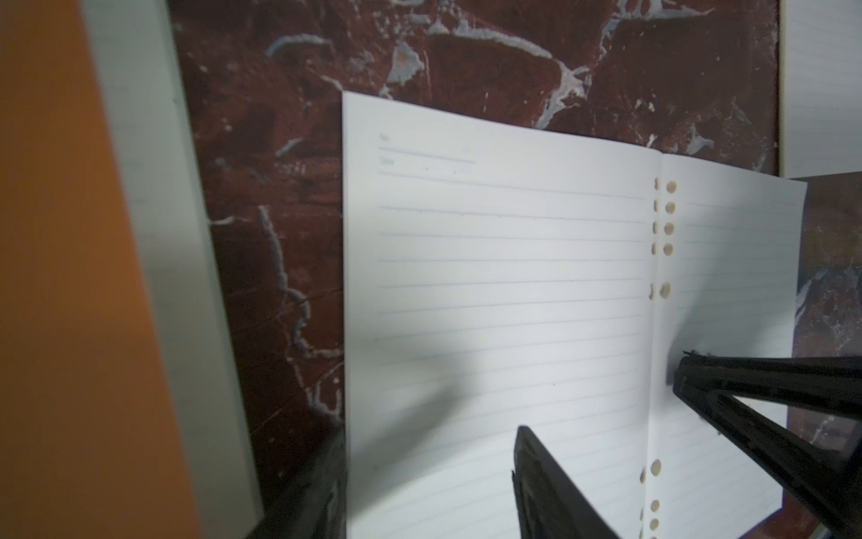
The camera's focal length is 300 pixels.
After img = np.flipud(img), which side of the notebook at pixel (x=549, y=259) is the page at pixel (x=728, y=216) on, right or left? right
Suppose the notebook at pixel (x=549, y=259) and the page at pixel (x=728, y=216) swapped positions. From the camera's view, which side of the notebook at pixel (x=549, y=259) would the page at pixel (x=728, y=216) sit on, left or right? left
